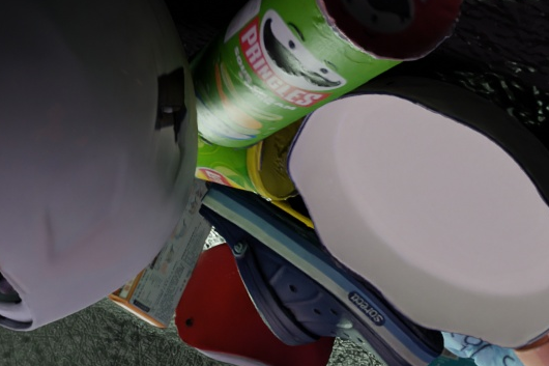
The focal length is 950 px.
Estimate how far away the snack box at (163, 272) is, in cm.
92.2
